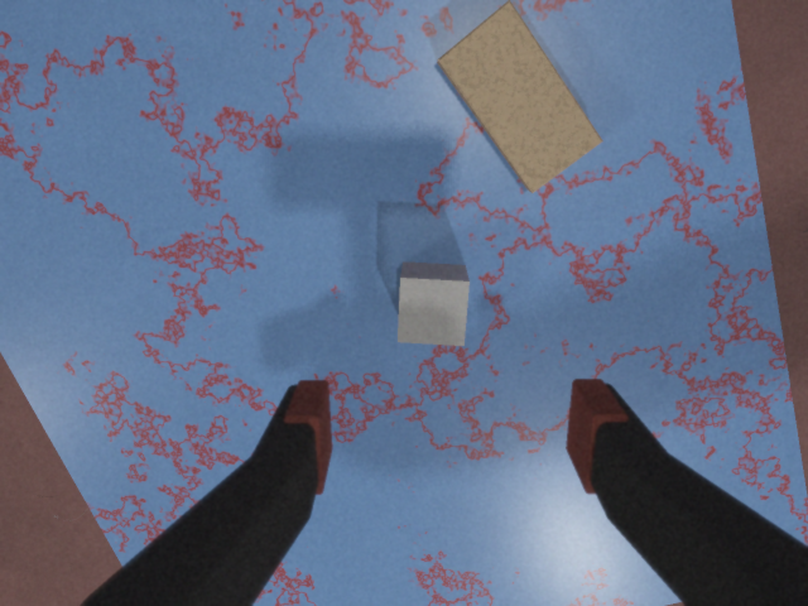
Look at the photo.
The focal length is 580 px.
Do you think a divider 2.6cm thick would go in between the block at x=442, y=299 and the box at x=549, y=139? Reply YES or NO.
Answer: YES
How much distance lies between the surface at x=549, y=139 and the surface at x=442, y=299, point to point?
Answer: 7.8cm
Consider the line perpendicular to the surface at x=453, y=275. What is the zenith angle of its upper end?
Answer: 89°
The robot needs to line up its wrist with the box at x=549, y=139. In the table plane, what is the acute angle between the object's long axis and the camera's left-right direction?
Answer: 52°
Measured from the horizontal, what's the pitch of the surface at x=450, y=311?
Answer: 0°
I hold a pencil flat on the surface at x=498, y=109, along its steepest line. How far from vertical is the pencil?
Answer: 90°
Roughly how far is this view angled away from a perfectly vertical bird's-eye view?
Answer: 18°
